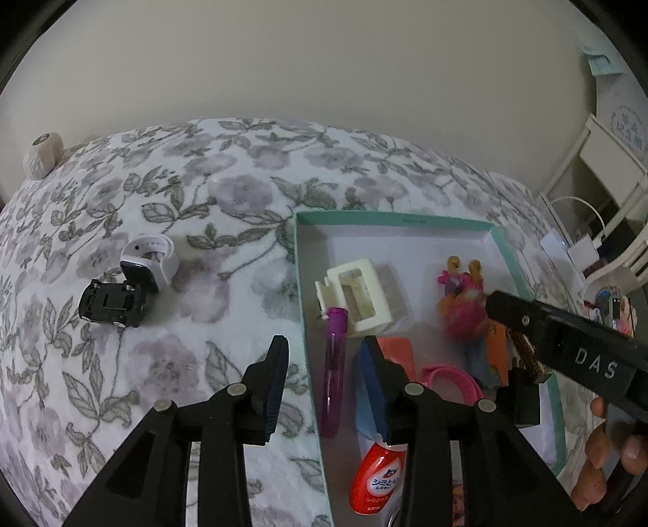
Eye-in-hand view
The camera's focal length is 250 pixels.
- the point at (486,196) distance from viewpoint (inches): 13
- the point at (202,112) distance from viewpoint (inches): 14
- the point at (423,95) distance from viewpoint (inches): 13
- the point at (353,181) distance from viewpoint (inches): 11
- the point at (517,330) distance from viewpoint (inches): 4
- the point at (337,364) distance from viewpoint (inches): 5
